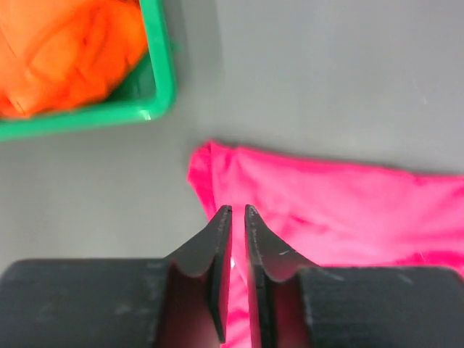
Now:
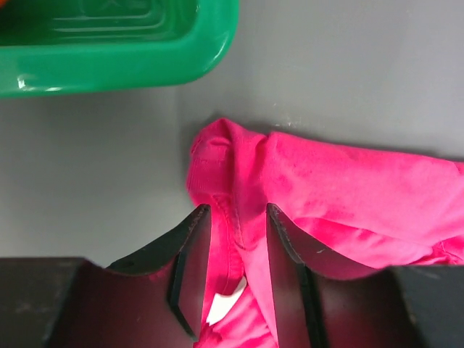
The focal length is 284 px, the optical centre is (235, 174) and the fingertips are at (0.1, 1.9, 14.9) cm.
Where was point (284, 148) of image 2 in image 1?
[247, 159]
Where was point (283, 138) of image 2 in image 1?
[245, 152]
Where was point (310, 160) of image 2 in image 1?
[269, 169]
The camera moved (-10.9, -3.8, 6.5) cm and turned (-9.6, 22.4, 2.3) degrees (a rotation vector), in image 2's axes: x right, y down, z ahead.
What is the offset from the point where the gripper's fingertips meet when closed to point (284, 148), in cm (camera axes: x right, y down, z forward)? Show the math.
In image 1: (247, 159)
Lens distortion: small
Corrected for the turn = (247, 159) rotated by (9.6, -22.4, -2.3) degrees = (129, 109)
Shift in x = 129 − 284 = -155 px
Pixels from centre = 129 − 235 = -106 px
Depth = (focal length × move right − pixels from centre × move ahead) ÷ shift = (284 × (-10.9) − (-106) × 6.5) ÷ (-155) = (-3095.6 − (-689)) ÷ (-155) = -2406.6 ÷ (-155) = 15.5 cm
Right of the camera = (x − centre x) × depth ÷ focal length = (284 − 235) × 15.5 ÷ 284 = 2.7 cm
Down from the camera = (y − centre y) × depth ÷ focal length = (148 − 174) × 15.5 ÷ 284 = -1.4 cm
Offset = (right, down, depth) − fingertips = (2.7, -1.4, 15.5) − (0.1, 1.9, 14.9) = (2.6, -3.3, 0.6) cm
Between the fingers? no
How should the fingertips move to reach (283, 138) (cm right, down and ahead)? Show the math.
In image 1: (245, 152)
Lens distortion: small
Corrected for the turn = (245, 152) rotated by (9.6, -22.4, -2.3) degrees = (126, 101)
Shift in x = 126 − 283 = -157 px
Pixels from centre = 126 − 235 = -109 px
Depth = (focal length × move right − pixels from centre × move ahead) ÷ shift = (284 × (-10.9) − (-109) × 6.5) ÷ (-157) = (-3095.6 − (-708.5)) ÷ (-157) = -2387.1 ÷ (-157) = 15.2 cm
Right of the camera = (x − centre x) × depth ÷ focal length = (283 − 235) × 15.2 ÷ 284 = 2.6 cm
Down from the camera = (y − centre y) × depth ÷ focal length = (138 − 174) × 15.2 ÷ 284 = -1.9 cm
Offset = (right, down, depth) − fingertips = (2.6, -1.9, 15.2) − (0.1, 1.9, 14.9) = (2.5, -3.8, 0.3) cm
Between the fingers? no
